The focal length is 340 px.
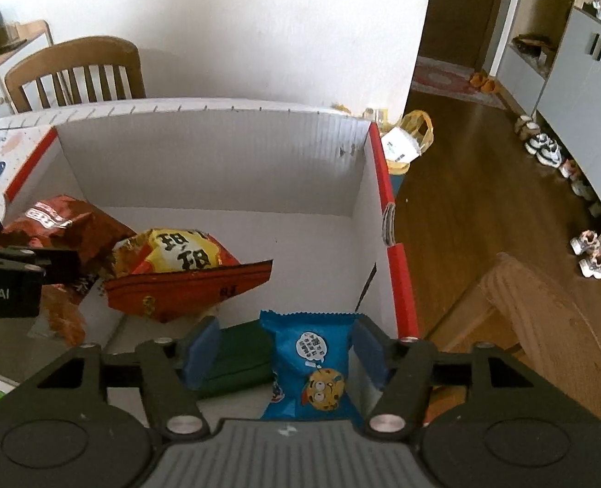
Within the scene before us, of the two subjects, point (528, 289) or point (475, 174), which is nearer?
point (528, 289)

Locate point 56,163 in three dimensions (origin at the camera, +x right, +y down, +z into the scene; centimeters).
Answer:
(-21.6, -7.1, 24.4)

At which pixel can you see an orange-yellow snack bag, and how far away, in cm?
[184,269], 19.7 cm

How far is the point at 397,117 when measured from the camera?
3.750ft

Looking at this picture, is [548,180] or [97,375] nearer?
[97,375]

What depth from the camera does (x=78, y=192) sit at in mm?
289

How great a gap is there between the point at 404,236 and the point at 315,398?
1.18m

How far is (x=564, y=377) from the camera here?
0.23 meters

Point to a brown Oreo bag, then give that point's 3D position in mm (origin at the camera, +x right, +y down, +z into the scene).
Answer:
(60,222), at (-143, -13, 169)

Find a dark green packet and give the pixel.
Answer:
[239,357]

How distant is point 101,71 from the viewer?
2.172 ft

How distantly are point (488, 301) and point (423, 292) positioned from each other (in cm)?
86.1

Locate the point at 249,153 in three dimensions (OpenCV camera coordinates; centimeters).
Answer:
(-4.0, -7.2, 26.7)

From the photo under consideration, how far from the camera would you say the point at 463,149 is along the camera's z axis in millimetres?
1673

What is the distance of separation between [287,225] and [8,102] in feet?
3.51

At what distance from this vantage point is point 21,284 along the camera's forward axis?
0.10 meters

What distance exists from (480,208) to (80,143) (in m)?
1.53

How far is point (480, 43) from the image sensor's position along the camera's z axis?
2141mm

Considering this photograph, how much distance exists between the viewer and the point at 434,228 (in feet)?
4.32

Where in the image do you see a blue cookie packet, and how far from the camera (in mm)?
(313, 362), 193 mm

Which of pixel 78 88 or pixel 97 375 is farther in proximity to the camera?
pixel 78 88
